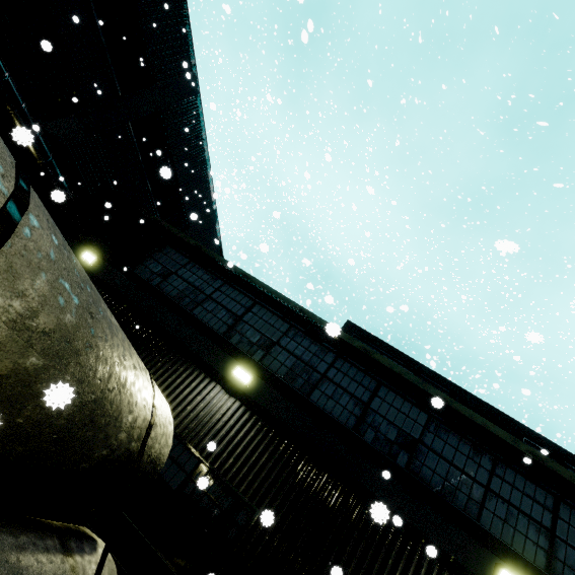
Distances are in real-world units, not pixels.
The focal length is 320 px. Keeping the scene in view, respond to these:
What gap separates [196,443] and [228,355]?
6.75ft

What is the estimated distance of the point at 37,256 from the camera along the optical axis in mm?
2112

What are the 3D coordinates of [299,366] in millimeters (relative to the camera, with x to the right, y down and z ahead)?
(299, 1962, 7972)

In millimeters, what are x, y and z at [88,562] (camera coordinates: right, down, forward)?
(-2188, 3032, 3549)

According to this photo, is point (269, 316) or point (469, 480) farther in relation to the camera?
point (269, 316)

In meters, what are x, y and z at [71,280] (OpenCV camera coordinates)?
(-1.67, -0.05, 2.51)

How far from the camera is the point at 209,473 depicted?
640 cm

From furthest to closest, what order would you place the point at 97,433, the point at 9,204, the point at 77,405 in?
the point at 97,433 > the point at 77,405 > the point at 9,204

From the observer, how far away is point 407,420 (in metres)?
7.25

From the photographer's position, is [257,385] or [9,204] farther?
[257,385]

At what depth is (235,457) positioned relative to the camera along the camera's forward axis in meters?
6.46

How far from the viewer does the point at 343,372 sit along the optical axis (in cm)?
792

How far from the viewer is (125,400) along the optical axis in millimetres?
3429

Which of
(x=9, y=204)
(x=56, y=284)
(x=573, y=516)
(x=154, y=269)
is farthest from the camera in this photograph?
(x=154, y=269)

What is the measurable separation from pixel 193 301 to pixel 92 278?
9.86ft

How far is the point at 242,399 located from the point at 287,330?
2.19 m

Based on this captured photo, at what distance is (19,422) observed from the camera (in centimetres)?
229

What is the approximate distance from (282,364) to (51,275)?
626 cm

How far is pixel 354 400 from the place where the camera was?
295 inches

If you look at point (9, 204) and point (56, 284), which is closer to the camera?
point (9, 204)

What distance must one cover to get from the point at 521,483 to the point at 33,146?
16.3 metres

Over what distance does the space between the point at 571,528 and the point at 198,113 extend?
66.6 feet

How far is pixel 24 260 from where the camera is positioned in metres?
1.99
